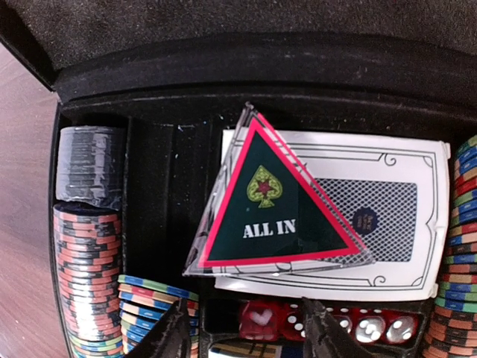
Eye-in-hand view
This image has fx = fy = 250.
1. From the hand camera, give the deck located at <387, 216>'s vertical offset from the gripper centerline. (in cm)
4.3 up
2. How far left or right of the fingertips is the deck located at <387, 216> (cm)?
5.0 right
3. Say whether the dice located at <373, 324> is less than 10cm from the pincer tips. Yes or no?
yes
